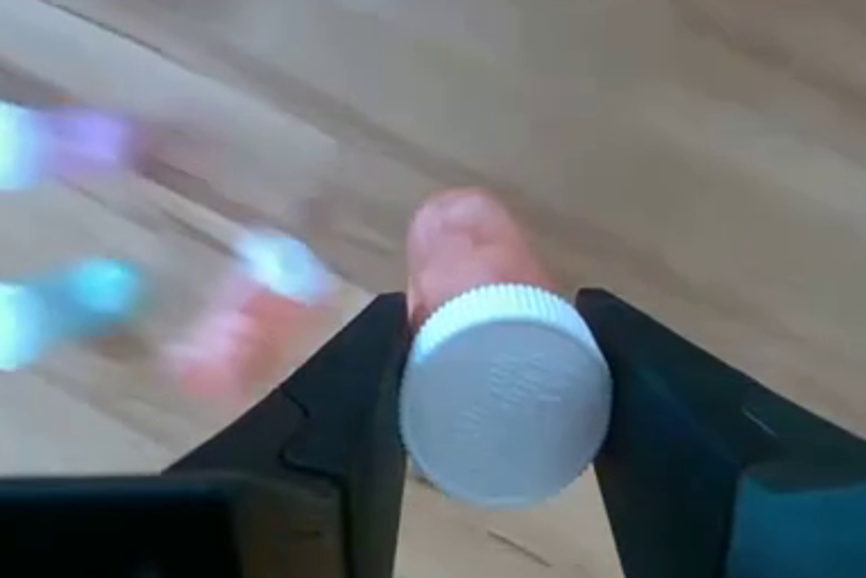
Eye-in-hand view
To get to the white cap @ 508,377, must the bottle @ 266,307 move right or left in the picture? Format: JSON
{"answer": "right"}
Which way does the bottle need to move relative to the camera to reach the white cap @ 508,377, farther or closer? Format: JSON
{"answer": "closer"}
Does the bottle measure more than 0.08 m in width? Format: JSON
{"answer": false}
